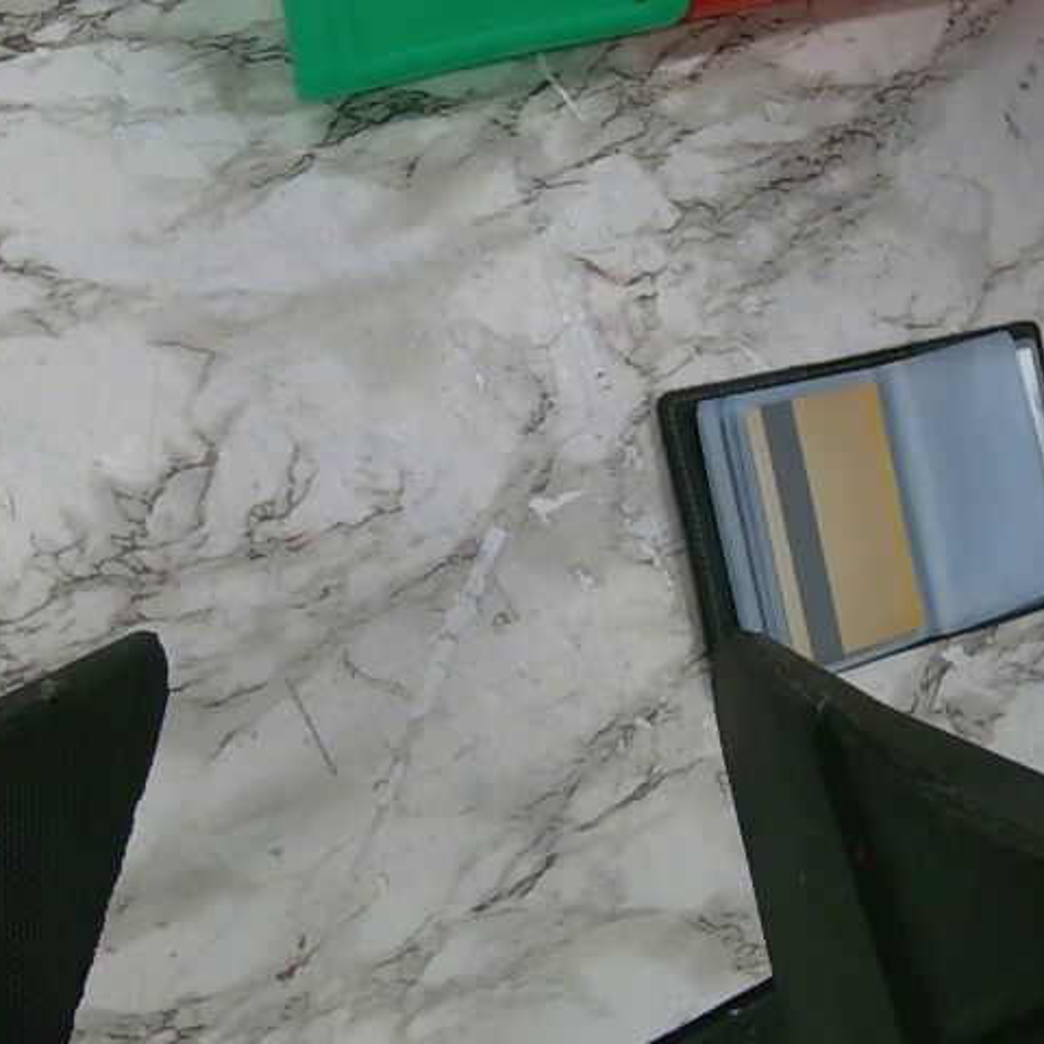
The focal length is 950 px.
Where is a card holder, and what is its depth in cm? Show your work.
Location: (877, 468)
Endpoints: (896, 350), (952, 633)
Size in pixels = √((952 − 896)² + (633 − 350)²) = 288 px
Physical size ≈ 10.0 cm
Depth = focal length × physical size / size in pixels = 950 × 10.0 / 288 = 33.0 cm
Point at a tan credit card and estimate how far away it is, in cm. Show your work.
Location: (831, 505)
Endpoints: (808, 396), (861, 650)
Size in pixels = √((861 − 808)² + (650 − 396)²) = 259 px
Physical size ≈ 8.5 cm
Depth = focal length × physical size / size in pixels = 950 × 8.5 / 259 = 31.2 cm
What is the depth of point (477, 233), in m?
0.29
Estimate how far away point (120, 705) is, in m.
0.13
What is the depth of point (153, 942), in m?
0.26
